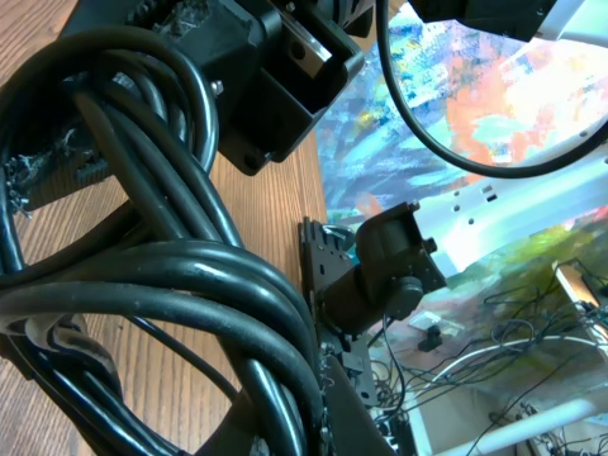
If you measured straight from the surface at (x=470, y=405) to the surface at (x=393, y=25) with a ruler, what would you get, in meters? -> 1.89
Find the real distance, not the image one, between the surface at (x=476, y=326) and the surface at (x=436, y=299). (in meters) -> 0.28
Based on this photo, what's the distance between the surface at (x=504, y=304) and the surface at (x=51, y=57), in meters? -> 1.66
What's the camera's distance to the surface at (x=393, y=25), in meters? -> 0.78
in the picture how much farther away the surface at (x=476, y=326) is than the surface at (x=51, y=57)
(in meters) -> 1.53
